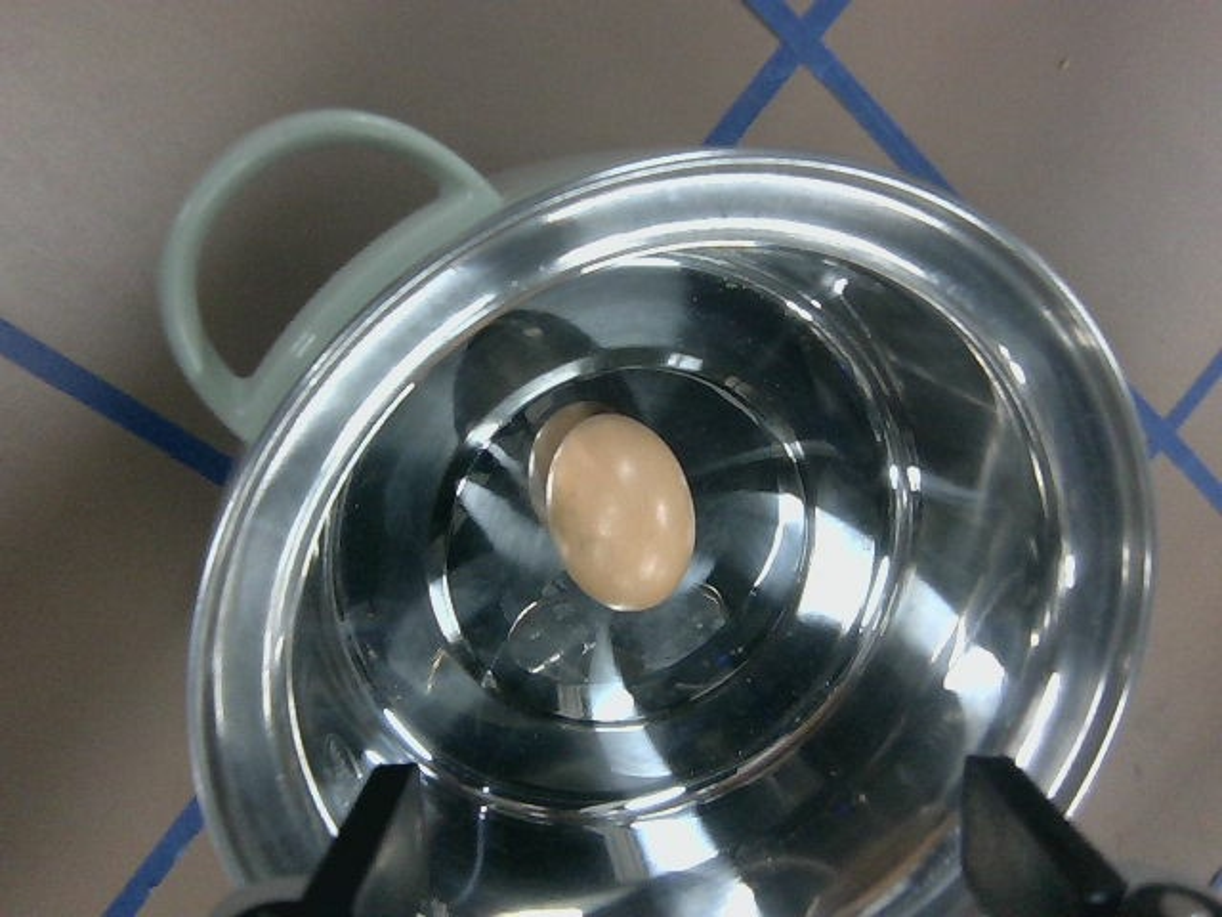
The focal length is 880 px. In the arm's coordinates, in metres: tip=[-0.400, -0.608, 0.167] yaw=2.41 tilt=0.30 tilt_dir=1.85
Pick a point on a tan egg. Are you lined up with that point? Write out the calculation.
Tan egg: pixel (621, 514)
Going straight down, the gripper lands at: (574, 581)
Gap right in the image ≈ 0.012 m
Gap up in the image ≈ 0.021 m
Image right, in the arm's axes = (cos(yaw), sin(yaw)) = (cos(2.41), sin(2.41)) = (-0.744, 0.668)
Image up, in the arm's axes = (-sin(yaw), cos(yaw)) = (-0.668, -0.744)
Move = gap right × image right + gap up × image up = 0.012 × (-0.744, 0.668) + 0.021 × (-0.668, -0.744) = (-0.023, -0.008) m
New position = tip + move = (-0.400, -0.608) + (-0.023, -0.008) = (-0.423, -0.616) m
Length of the move = √((-0.023)² + (-0.008)²) = 0.024 m
Lined up (within 0.02 m)? 0.024 ≥ 0.02, so no
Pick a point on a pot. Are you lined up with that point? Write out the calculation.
Pot: pixel (888, 405)
Going straight down, the gripper lands at: (574, 581)
Gap right in the image ≈ 0.108 m
Gap up in the image ≈ 0.040 m
Image right, in the arm's axes = (cos(yaw), sin(yaw)) = (cos(2.41), sin(2.41)) = (-0.744, 0.668)
Image up, in the arm's axes = (-sin(yaw), cos(yaw)) = (-0.668, -0.744)
Move = gap right × image right + gap up × image up = 0.108 × (-0.744, 0.668) + 0.040 × (-0.668, -0.744) = (-0.107, 0.042) m
New position = tip + move = (-0.400, -0.608) + (-0.107, 0.042) = (-0.507, -0.566) m
Length of the move = √((-0.107)² + 0.042²) = 0.115 m
Lined up (within 0.02 m)? 0.115 ≥ 0.02, so no
